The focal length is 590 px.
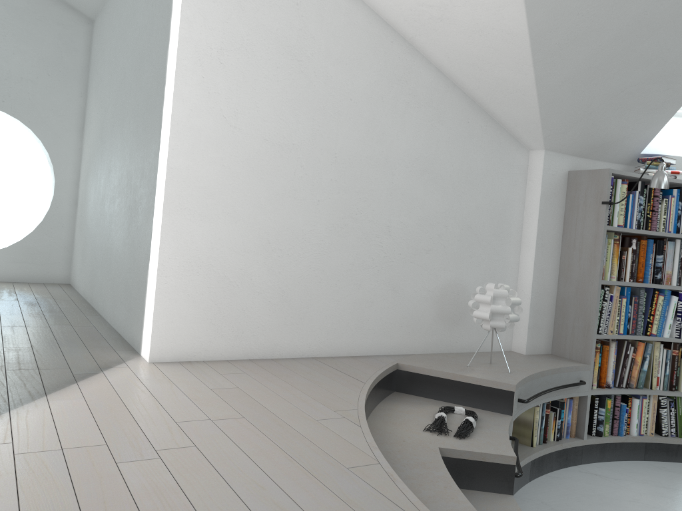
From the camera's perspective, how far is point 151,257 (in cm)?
310

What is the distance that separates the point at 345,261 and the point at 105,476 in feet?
6.87

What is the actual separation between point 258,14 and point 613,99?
233 centimetres

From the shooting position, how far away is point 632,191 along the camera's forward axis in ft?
13.9

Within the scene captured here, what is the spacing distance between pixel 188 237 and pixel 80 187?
326 centimetres

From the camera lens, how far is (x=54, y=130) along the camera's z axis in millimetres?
5725

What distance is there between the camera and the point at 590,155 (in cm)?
441

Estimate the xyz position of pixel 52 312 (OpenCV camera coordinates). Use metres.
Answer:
(-2.04, 0.53, 4.18)

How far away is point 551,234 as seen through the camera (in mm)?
4308

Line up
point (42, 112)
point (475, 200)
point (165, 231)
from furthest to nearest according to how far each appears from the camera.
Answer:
point (42, 112) → point (475, 200) → point (165, 231)

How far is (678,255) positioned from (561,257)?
2.78 ft

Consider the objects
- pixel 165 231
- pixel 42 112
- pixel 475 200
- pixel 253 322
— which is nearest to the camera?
pixel 165 231

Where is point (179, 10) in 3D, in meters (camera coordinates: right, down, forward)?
(-0.82, -1.16, 3.00)

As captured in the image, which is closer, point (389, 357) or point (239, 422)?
point (239, 422)

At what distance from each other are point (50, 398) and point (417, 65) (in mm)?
2784

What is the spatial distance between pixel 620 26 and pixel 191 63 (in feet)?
7.64

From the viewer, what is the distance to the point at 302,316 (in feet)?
11.3

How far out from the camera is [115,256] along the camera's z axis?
13.0 feet

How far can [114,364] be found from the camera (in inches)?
114

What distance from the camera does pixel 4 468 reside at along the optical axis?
1.65 meters

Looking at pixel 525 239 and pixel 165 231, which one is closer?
pixel 165 231

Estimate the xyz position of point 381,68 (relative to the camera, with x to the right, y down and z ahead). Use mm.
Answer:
(252, -1039, 3627)

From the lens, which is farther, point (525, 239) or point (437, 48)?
point (525, 239)
